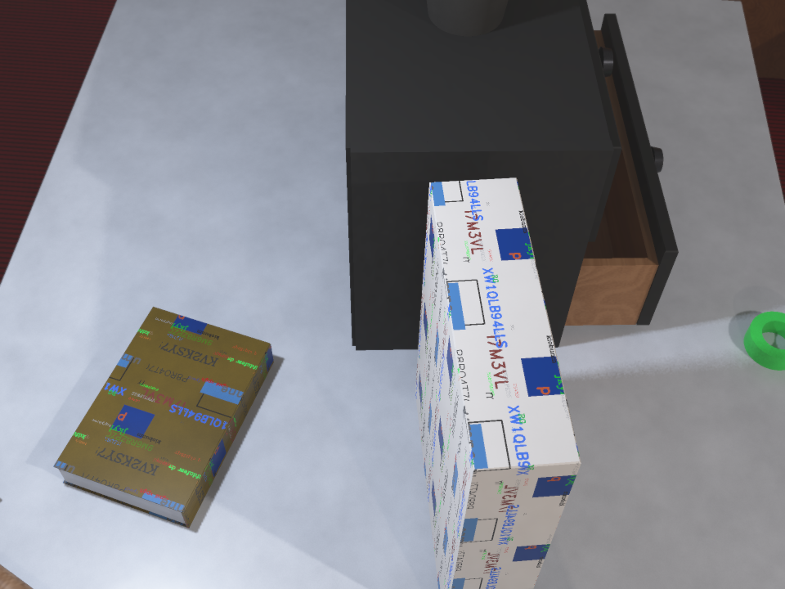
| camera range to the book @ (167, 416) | 816 millimeters. |
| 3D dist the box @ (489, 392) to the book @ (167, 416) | 366 millimeters. |
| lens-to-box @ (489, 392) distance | 550 millimeters. |
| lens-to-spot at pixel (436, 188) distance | 643 millimeters. |
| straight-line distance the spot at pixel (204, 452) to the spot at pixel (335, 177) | 358 millimeters. |
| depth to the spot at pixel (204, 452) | 796 millimeters. |
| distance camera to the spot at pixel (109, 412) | 817 millimeters. |
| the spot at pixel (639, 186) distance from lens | 888 millimeters. |
